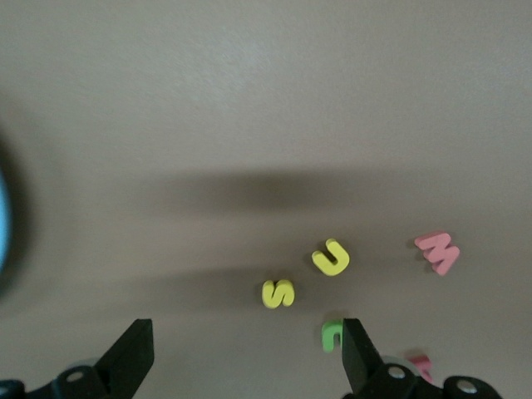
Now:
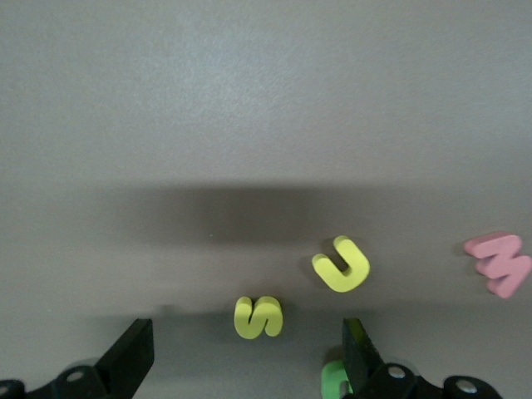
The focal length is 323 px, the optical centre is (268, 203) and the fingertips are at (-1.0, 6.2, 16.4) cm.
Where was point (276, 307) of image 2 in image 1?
[290, 287]
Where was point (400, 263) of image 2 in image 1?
[370, 254]
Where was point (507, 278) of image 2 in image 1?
[443, 261]
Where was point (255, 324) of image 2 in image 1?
[276, 298]
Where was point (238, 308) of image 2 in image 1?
[265, 288]
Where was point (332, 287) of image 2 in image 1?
[325, 272]
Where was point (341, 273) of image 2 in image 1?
[331, 263]
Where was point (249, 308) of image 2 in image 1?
[272, 287]
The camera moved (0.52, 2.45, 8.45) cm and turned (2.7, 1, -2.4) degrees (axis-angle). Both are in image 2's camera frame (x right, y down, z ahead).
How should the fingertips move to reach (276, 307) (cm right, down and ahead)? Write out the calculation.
Match in image 1: (290, 287)
Lens distortion: small
With the camera's turn undone = (290, 287) rotated by (-2.7, -1, 2.4) degrees = (281, 304)
Parallax in x = 281 - 276 = 5 px, too small to triangulate
Depth by eye ≈ 16.1 cm
Right of the camera = (x - centre x) * depth / focal length = (276 - 268) * 16.1 / 323 = 0.4 cm
Down from the camera = (y - centre y) * depth / focal length = (307 - 203) * 16.1 / 323 = 5.2 cm
Offset = (right, down, depth) - fingertips = (0.4, 5.2, 16.1) - (-1.0, 6.2, 16.4) = (1.4, -1.0, -0.3) cm
Would the fingertips close on that exact spot? yes
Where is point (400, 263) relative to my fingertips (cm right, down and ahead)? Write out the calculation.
Match in image 1: (370, 254)
Lens distortion: small
With the camera's turn undone = (370, 254) rotated by (-2.7, -1, 2.4) degrees = (362, 274)
Parallax in x = 362 - 400 = -38 px
Pixels from centre = 362 - 268 = 94 px
Depth = (focal length * move right - pixels from centre * move ahead) / parallax = (323 * 0.52 - 94 * 8.45) / (-38) = (167.96 - 794.3) / (-38) = -626.34 / (-38) = 16.5 cm
Right of the camera = (x - centre x) * depth / focal length = (400 - 268) * 16.5 / 323 = 6.7 cm
Down from the camera = (y - centre y) * depth / focal length = (263 - 203) * 16.5 / 323 = 3.1 cm
Offset = (right, down, depth) - fingertips = (6.7, 3.1, 16.5) - (-1.0, 6.2, 16.4) = (7.7, -3.1, 0.1) cm
Would the fingertips close on that exact spot? no
